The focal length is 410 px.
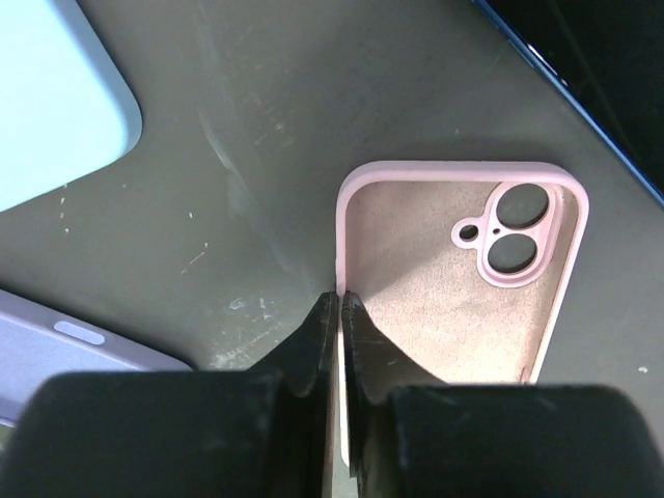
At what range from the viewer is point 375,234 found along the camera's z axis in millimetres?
138

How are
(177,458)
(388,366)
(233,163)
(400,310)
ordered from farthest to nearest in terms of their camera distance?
1. (400,310)
2. (233,163)
3. (388,366)
4. (177,458)

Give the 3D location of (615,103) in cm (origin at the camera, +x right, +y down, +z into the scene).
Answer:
(7.5, -4.0, 10.8)

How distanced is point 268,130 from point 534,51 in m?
0.076

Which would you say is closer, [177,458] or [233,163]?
[177,458]

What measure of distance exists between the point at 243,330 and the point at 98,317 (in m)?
0.062

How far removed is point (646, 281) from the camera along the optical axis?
0.465 ft

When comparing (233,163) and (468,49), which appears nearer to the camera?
(468,49)

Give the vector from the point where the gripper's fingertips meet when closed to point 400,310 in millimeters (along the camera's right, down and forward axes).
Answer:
(23, 4, 5)

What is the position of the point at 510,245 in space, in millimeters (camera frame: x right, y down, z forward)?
(59, -1, 138)

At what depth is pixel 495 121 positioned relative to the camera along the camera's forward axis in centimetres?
11.8

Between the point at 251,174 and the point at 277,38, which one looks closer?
the point at 277,38

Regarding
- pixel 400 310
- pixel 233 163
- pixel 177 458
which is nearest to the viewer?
pixel 177 458

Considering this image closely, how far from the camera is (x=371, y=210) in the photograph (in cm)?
13.3

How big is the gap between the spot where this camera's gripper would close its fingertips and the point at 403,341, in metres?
0.033

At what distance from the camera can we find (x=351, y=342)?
0.096 m

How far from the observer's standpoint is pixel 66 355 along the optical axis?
0.173 meters

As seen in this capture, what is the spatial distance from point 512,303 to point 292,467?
12.1 centimetres

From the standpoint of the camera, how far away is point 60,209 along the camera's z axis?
0.467 ft

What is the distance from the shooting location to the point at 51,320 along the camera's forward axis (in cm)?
16.2

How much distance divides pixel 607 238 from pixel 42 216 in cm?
19.7

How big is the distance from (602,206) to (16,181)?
18.7 centimetres

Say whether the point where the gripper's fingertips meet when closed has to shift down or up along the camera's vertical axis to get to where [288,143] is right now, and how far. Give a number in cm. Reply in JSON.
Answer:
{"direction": "up", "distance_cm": 5.2}

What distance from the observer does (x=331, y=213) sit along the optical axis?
13.6cm

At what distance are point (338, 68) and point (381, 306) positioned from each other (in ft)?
0.276

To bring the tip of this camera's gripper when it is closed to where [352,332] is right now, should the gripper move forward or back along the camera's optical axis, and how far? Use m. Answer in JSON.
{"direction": "back", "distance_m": 0.046}

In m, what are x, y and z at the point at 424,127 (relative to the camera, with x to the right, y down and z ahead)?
(0.026, -0.036, 0.120)
